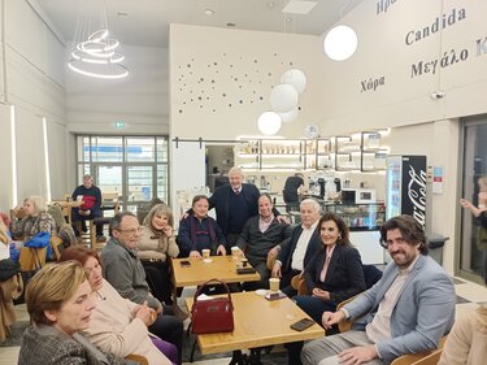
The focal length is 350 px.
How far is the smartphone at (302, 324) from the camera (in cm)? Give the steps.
Edges: (292, 329), (312, 320)
Actual span across the view ~ 13.0 cm
Span in pixels = sqrt((312 - 292)**2 + (329 - 320)**2) = 22 px
Depth = focal length * actual span / span in pixels = 350 * 13.0 / 22 = 206.8 cm
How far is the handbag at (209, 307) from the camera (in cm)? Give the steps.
Edges: (211, 279), (211, 333)
Actual span across the view ~ 31.0 cm
Span in pixels = 333 - 279 = 54 px
Depth = focal length * actual span / span in pixels = 350 * 31.0 / 54 = 200.9 cm
